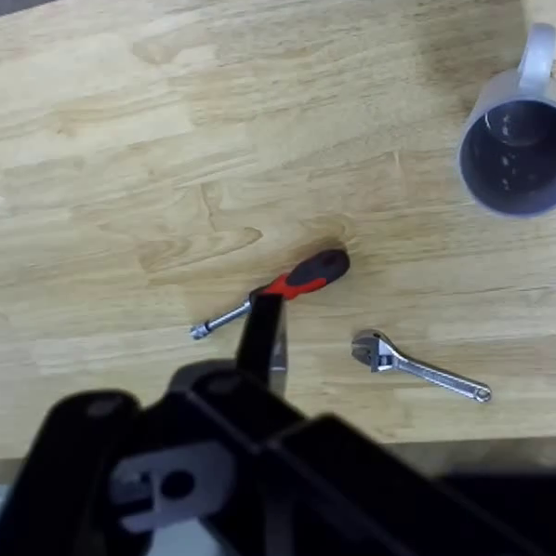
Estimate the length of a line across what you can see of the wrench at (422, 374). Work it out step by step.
Actual size ≈ 13.4 cm
Endpoints: (353, 340), (470, 398)
Apparent size = √((470 − 353)² + (398 − 340)²) = 131 px
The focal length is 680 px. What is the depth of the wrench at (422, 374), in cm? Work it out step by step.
Distance = focal length × actual size ÷ apparent size = 680 × 13.4 ÷ 131 = 69.6 cm
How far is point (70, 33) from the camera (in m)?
0.621
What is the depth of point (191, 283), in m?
0.709
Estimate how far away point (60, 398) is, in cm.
82.6
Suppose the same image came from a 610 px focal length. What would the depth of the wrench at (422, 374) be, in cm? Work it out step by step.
Distance = focal length × actual size ÷ apparent size = 610 × 13.4 ÷ 131 = 62.4 cm
